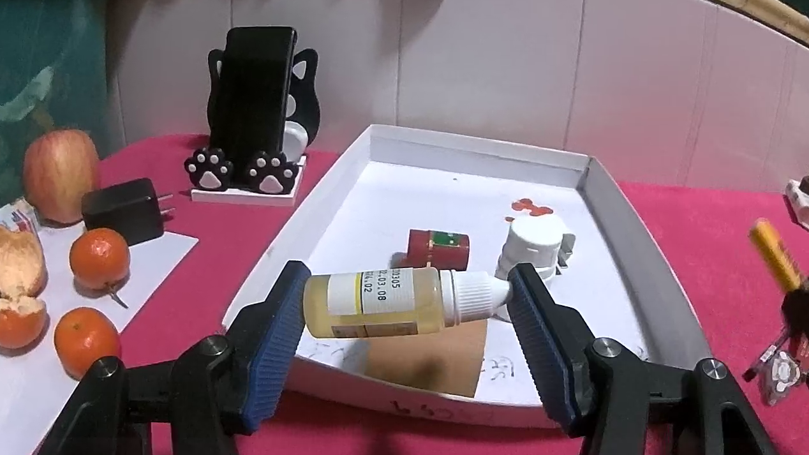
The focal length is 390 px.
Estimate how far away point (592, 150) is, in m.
0.43
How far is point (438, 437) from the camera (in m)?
0.15
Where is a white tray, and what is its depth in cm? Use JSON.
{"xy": [397, 180], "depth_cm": 39.7}
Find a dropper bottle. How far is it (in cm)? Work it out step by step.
Position in the image: (386, 301)
Edges: (404, 268), (408, 334)
Apparent size = sqrt((408 - 404)**2 + (334 - 268)**2) = 66 px
True size ~ 1.9 cm
Distance from the camera = focal length * true size / apparent size = 390 * 1.9 / 66 = 11.2 cm
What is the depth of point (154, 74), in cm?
42.1
